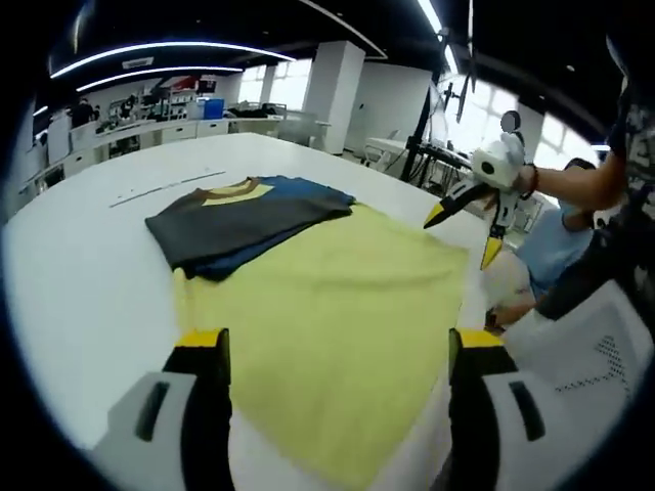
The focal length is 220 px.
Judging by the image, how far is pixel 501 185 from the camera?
0.236m

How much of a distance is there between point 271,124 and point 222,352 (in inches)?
123.96

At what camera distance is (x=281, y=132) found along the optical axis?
8.435 feet

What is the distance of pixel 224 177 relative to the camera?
1.340 feet

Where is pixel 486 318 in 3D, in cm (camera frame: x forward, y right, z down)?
(21.2, 18.8, 9.9)

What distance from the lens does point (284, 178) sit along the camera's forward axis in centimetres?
44.0

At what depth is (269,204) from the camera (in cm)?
32.9

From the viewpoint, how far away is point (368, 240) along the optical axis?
0.989 feet

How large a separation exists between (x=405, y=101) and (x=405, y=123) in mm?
538

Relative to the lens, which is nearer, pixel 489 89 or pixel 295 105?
pixel 489 89

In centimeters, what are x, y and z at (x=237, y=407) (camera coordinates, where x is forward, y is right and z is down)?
(9.7, -6.4, 10.8)

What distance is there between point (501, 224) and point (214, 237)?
0.377m

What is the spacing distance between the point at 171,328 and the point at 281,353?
0.096 metres

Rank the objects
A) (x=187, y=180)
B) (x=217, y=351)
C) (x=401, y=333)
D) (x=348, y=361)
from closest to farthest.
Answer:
(x=217, y=351) < (x=348, y=361) < (x=401, y=333) < (x=187, y=180)

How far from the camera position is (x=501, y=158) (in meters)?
0.221

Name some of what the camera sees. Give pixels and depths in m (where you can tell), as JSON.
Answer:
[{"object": "white table", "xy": [82, 265]}, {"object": "folded garment", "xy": [246, 213], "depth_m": 0.291}, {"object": "seated person", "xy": [559, 271]}, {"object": "thin strip", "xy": [164, 187], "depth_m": 0.322}, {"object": "yellow template cloth", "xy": [338, 308], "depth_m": 0.190}]

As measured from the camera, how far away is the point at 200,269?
18.2 centimetres

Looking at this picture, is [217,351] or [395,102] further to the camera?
[395,102]
